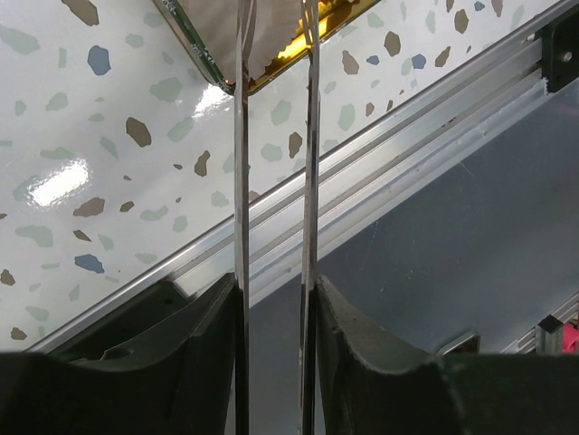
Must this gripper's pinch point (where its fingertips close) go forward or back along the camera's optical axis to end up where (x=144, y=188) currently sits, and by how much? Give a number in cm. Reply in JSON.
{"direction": "forward", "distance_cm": 9.8}

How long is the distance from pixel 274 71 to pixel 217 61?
3.3 centimetres

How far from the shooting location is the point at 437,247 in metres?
0.40

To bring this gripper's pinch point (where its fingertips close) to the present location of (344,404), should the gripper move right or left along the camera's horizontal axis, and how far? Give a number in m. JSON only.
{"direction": "right", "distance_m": 0.017}

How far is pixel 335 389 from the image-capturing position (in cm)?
7.1

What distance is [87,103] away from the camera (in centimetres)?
21.1

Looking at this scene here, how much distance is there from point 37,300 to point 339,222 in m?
0.25

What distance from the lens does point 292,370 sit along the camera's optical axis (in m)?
0.39

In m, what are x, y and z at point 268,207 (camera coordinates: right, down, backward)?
(-0.022, -0.010, -0.293)

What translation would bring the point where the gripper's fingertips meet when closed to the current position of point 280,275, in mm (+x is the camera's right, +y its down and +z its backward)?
(-6, 27, -179)

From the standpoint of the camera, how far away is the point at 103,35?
20.0 cm

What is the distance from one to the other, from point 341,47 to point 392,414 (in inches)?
10.49

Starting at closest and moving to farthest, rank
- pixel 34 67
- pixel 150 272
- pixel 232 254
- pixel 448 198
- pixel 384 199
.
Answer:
1. pixel 34 67
2. pixel 150 272
3. pixel 232 254
4. pixel 384 199
5. pixel 448 198

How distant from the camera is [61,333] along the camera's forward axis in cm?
26.6

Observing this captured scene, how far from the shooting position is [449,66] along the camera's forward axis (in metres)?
0.31

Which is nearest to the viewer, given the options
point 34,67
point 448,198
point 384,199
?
point 34,67

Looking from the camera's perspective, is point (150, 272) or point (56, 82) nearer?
point (56, 82)

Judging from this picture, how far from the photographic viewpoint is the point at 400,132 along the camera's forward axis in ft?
1.03

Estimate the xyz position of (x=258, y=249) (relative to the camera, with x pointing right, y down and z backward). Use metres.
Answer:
(-0.032, 0.025, -0.306)

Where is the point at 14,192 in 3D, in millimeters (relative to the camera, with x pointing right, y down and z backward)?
(-173, -17, -215)

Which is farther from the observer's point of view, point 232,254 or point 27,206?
point 232,254

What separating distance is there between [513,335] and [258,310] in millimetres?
495

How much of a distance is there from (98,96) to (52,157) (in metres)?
0.05

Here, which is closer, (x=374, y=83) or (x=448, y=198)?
(x=374, y=83)

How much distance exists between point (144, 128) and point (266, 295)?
0.18 m

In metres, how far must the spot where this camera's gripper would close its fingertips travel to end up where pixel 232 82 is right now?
0.12

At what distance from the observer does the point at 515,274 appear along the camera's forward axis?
1.652 ft
